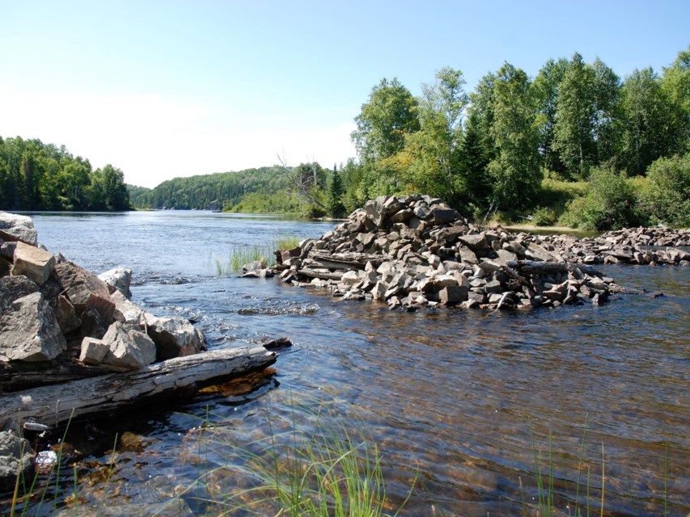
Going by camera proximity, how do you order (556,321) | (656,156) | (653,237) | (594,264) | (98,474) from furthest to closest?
1. (656,156)
2. (653,237)
3. (594,264)
4. (556,321)
5. (98,474)

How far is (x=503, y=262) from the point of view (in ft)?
43.7

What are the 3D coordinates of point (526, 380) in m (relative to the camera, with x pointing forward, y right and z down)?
(6.62, 2.45, 1.65)

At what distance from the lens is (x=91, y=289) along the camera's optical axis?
6.04 m

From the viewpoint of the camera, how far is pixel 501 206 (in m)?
49.0

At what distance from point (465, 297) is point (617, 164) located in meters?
53.5

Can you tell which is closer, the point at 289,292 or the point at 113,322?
the point at 113,322

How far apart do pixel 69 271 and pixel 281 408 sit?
3116mm

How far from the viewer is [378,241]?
16.4m

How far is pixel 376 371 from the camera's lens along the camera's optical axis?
23.2 feet

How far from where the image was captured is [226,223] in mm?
61483

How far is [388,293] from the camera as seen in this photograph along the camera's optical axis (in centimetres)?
1249

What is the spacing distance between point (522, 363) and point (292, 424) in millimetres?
3921

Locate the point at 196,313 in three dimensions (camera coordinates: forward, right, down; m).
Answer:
(11.05, -3.41, 1.25)

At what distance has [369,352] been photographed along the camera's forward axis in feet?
26.5

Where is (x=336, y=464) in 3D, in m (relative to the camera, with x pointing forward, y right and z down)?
(4.43, -0.07, 1.88)

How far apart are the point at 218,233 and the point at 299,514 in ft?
126

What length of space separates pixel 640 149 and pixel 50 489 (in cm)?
6532

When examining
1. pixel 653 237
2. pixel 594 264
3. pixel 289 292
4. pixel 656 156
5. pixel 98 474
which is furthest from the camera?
pixel 656 156

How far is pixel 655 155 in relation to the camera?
55384mm

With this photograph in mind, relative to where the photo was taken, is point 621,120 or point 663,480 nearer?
point 663,480

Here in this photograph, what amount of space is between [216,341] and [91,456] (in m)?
4.20

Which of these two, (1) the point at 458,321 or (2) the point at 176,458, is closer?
(2) the point at 176,458
